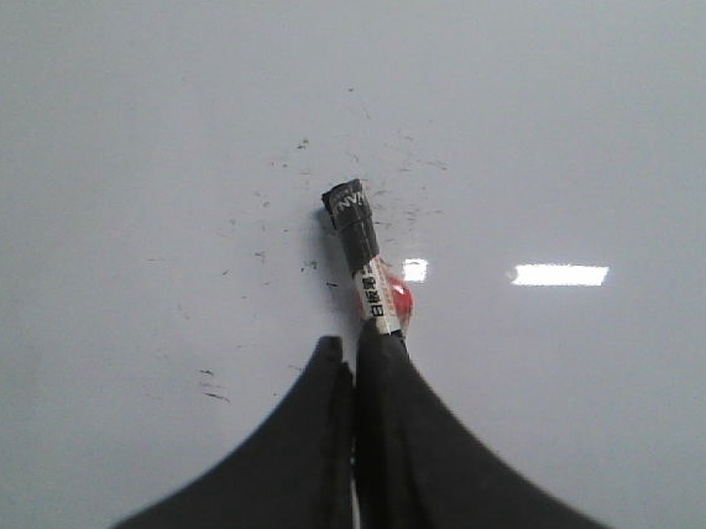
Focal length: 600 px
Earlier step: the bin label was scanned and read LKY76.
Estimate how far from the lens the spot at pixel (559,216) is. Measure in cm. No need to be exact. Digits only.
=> 34
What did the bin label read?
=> LKY76
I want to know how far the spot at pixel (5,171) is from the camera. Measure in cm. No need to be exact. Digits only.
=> 34
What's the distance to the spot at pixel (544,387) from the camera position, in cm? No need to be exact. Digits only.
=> 33
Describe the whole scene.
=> A black marker with a white label lies on a pale, glossy surface, with a round red object partly hidden behind it. Dark smudges are scattered around it, and bright reflections show to the right. Blurry dark gripper fingers reach in from the bottom edge.
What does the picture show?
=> A gripper's dark fingers are close to a black marker on a pale surface, with something round and red behind the marker.
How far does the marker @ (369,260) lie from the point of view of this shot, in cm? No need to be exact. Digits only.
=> 30
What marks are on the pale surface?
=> It has small dark smudges and short streaks scattered across it.
